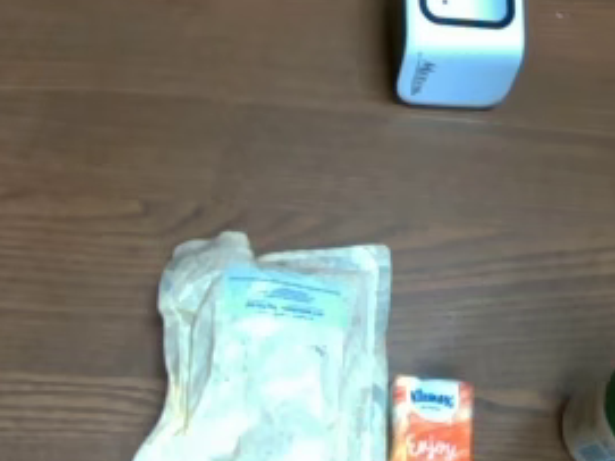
- Is the spot at pixel x=114, y=216 further away from the camera than the spot at pixel x=291, y=26?
- no
- depth of the spot at pixel x=407, y=148
Report lengths in meters.
- 0.553m
- Which is closer: the spot at pixel x=200, y=296, the spot at pixel x=455, y=17?
- the spot at pixel x=200, y=296
- Depth of the spot at pixel x=514, y=187 from the viewer (meters)?
- 0.550m
